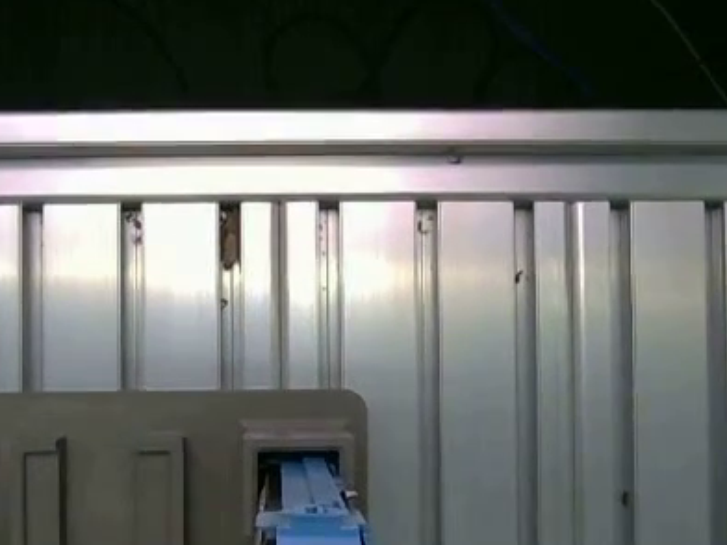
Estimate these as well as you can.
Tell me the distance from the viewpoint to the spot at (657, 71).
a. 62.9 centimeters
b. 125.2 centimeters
b
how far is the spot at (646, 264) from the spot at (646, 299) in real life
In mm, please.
15 millimeters.
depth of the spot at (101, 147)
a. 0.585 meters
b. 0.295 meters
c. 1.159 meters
b
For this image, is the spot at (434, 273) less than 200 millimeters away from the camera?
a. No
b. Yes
a
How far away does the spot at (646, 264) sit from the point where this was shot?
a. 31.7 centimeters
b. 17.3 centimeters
a
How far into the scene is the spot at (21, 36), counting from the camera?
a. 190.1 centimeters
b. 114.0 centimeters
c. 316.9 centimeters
b
